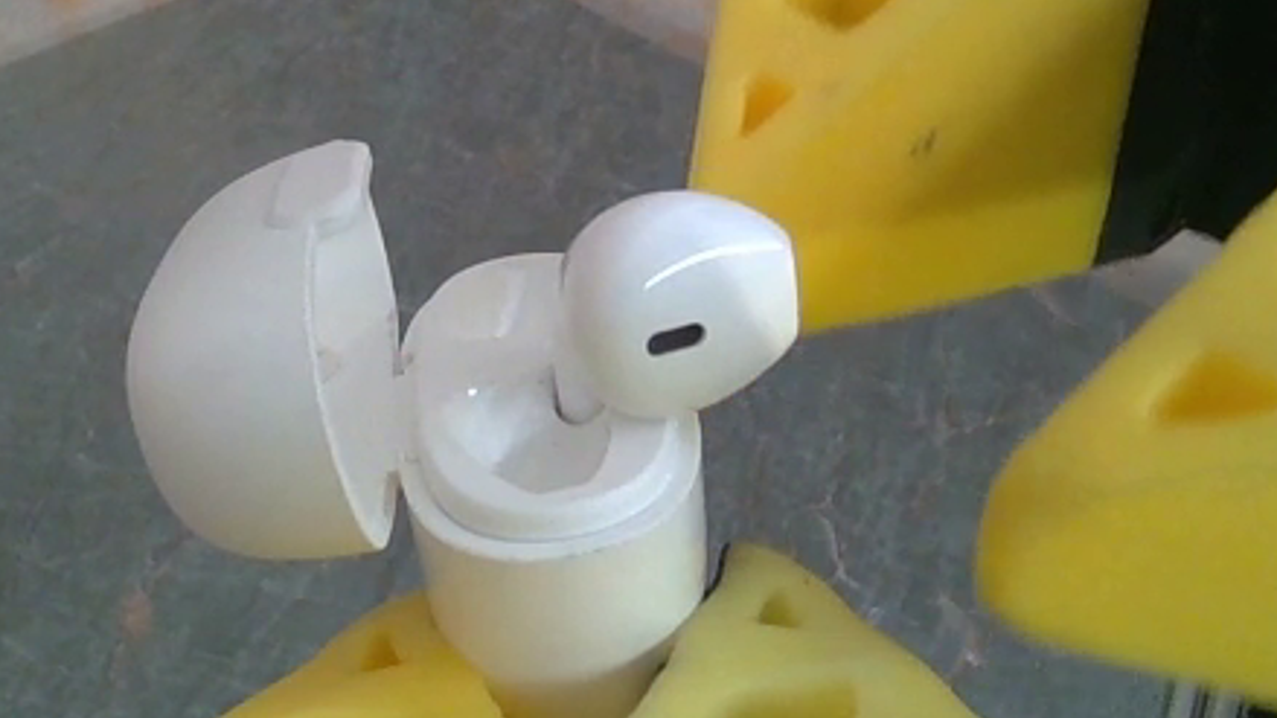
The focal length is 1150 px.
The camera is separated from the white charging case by 7.1cm.
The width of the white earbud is 1.6cm.
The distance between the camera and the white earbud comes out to 7.2cm.
